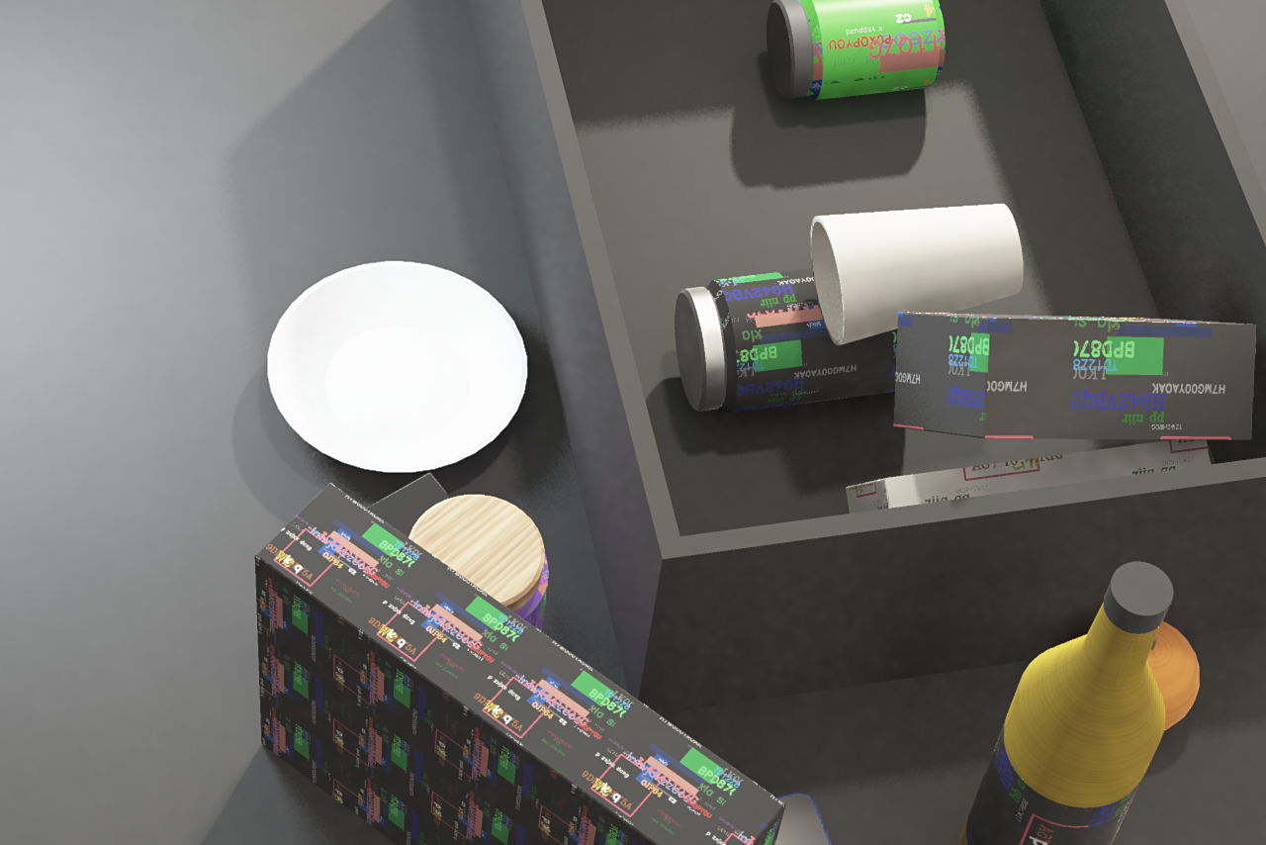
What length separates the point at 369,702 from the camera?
1.543 metres

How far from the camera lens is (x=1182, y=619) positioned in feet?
5.733

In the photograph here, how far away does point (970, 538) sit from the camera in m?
1.616

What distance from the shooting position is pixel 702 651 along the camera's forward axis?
65.24 inches

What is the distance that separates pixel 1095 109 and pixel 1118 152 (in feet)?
0.147

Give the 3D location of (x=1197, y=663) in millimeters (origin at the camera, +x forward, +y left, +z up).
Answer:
(1702, -319, -136)

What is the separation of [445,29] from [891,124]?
0.301 m

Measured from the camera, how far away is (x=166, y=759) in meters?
1.665

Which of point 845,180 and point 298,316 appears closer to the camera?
point 298,316

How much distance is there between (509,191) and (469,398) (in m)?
0.164

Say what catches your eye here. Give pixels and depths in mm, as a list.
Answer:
- jar (854, 46): 1925 mm
- cup (911, 264): 1716 mm

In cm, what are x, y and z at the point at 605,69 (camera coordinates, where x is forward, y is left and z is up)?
(197.5, 1.8, 23.2)

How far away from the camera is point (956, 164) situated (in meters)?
1.954

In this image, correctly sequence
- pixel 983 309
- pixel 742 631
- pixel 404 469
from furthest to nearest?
pixel 983 309 > pixel 404 469 > pixel 742 631

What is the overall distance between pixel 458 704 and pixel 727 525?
0.344 m

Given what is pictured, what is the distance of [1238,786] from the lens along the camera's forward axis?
5.620ft

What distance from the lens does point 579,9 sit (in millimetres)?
2004

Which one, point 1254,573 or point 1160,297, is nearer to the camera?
point 1254,573
